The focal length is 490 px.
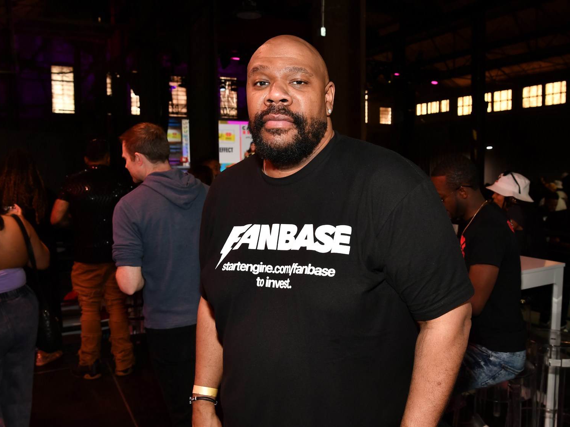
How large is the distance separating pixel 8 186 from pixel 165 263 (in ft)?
6.46

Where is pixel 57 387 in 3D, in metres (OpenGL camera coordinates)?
(-1.65, -1.27, -3.66)

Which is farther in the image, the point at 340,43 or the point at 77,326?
the point at 77,326

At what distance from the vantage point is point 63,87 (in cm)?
1225

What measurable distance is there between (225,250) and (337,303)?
1.20ft

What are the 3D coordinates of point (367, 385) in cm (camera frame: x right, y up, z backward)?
(19, -40, -112)

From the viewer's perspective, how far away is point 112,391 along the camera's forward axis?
358 cm

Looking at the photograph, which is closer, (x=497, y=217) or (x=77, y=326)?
(x=497, y=217)

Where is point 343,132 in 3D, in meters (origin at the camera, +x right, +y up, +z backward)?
(0.38, 0.53, -3.13)

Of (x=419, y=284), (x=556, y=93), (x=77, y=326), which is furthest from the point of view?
(x=556, y=93)

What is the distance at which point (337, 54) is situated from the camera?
3036mm

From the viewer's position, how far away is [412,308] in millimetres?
1096

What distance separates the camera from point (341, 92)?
3.08 m

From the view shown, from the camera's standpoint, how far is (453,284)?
1.05 metres

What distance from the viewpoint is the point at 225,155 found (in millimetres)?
11630

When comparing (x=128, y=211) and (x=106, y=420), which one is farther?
(x=106, y=420)

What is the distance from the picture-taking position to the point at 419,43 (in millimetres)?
15899

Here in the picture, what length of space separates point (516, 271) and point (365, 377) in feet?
4.75

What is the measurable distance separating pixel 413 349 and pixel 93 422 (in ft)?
8.77

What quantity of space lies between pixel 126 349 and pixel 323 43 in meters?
2.70

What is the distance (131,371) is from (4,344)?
1717mm

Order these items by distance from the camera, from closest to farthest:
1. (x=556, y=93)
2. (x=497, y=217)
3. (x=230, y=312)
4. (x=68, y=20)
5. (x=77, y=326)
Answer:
1. (x=230, y=312)
2. (x=497, y=217)
3. (x=77, y=326)
4. (x=68, y=20)
5. (x=556, y=93)

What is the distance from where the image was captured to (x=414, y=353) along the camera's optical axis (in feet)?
3.85
